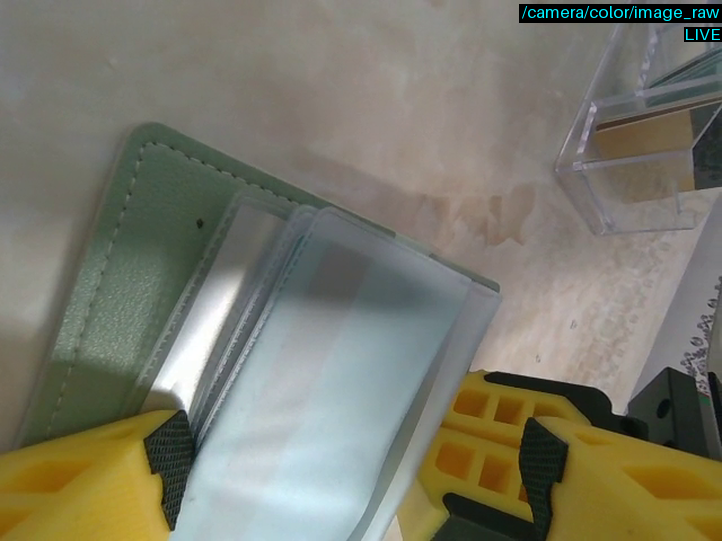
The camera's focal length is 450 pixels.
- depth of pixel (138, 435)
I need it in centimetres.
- That's 7.8 cm.
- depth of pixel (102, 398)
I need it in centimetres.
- I'd estimate 8.4 cm.
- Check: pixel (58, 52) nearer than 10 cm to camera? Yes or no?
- yes
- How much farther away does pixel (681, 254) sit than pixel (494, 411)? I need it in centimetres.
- About 40.0 cm.
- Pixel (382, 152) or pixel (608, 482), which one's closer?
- Pixel (608, 482) is closest.
